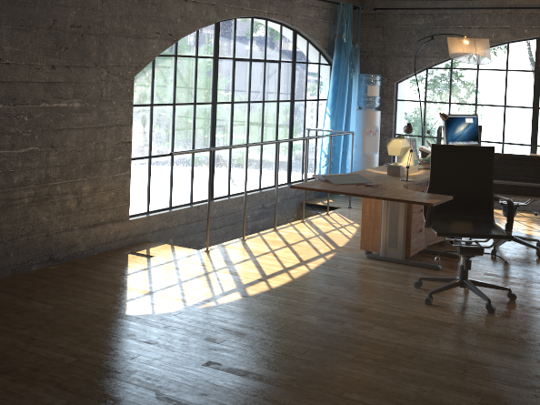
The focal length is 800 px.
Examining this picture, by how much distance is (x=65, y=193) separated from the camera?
5924 mm

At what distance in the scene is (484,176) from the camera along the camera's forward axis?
223 inches

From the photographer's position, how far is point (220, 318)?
4.89 meters

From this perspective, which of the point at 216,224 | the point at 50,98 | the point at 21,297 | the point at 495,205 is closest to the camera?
the point at 21,297

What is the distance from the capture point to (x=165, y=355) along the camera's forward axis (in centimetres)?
425

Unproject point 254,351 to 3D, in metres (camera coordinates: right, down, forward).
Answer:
(-0.09, 0.78, 4.36)

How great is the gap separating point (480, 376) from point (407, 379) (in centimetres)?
38

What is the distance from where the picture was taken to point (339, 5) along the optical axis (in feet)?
30.2

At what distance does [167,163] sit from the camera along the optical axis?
36.4 m

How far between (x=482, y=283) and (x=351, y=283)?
0.89 m

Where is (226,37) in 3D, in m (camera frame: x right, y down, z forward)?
(-2.07, -7.89, 37.95)

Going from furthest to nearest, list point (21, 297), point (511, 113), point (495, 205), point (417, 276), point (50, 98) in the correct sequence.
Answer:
point (511, 113) > point (495, 205) > point (417, 276) > point (50, 98) > point (21, 297)

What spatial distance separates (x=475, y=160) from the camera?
5639 mm

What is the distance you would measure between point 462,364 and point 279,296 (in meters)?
1.44

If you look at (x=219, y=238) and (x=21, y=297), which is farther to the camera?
(x=219, y=238)

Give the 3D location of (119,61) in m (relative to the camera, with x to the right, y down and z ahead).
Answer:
(-1.19, -1.11, 6.23)

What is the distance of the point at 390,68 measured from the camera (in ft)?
32.4

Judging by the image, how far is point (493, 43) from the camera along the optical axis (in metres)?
9.19

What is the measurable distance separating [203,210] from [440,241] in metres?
2.15

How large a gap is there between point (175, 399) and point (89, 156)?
2818mm

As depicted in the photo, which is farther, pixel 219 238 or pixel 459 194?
pixel 219 238

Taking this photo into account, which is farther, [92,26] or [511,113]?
[511,113]

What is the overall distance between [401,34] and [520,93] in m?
14.6
